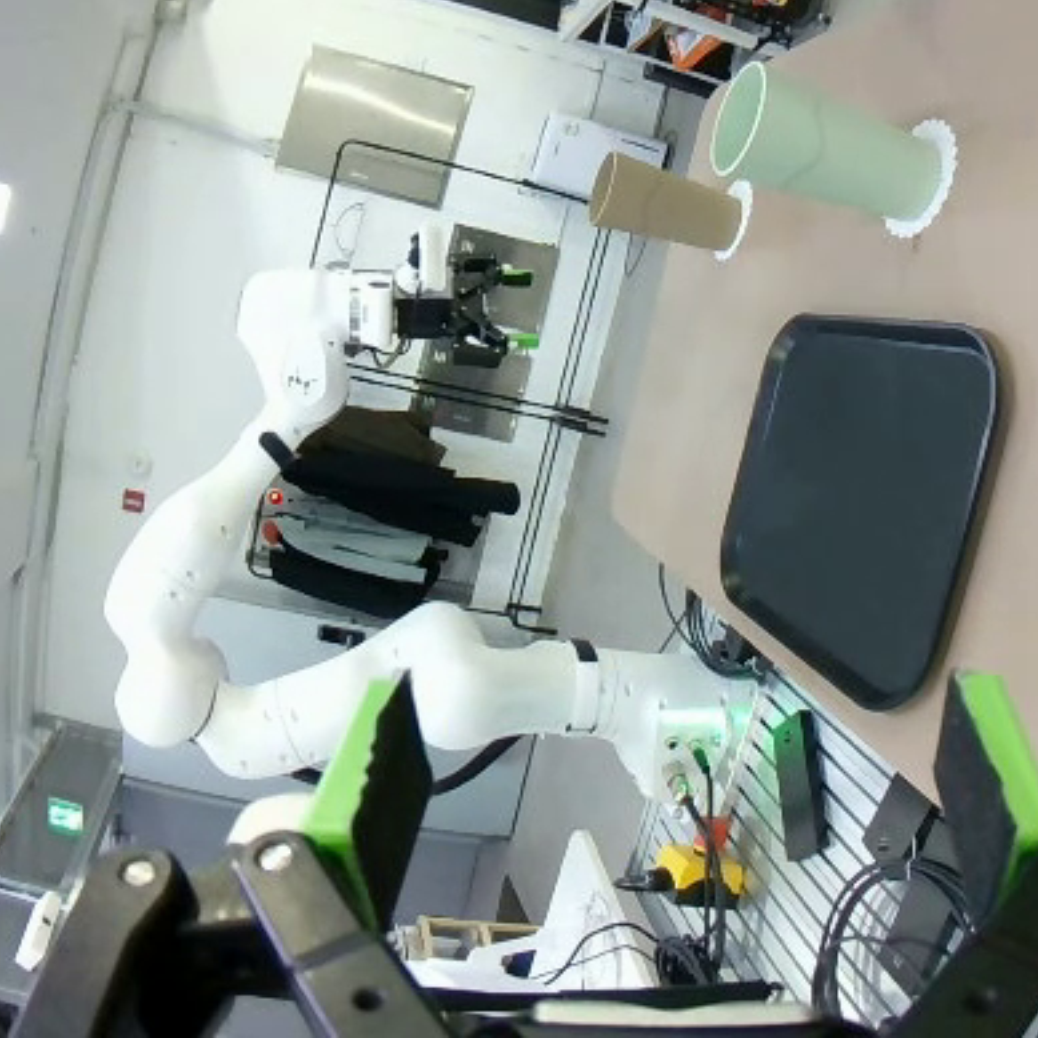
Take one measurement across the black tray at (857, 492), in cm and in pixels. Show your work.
Actual size ≈ 26.5 cm
Edge pixels: (816, 667), (901, 322)
Apparent size = √((901 - 816)² + (667 - 322)²) = 355 px
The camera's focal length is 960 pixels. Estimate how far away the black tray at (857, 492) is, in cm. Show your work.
Distance = focal length · actual size / apparent size = 960 · 26.5 / 355 = 71.7 cm
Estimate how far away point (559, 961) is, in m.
1.24
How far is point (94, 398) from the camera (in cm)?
420.7
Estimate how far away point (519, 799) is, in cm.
462.2
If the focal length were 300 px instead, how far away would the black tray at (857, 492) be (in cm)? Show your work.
Distance = focal length · actual size / apparent size = 300 · 26.5 / 355 = 22.4 cm
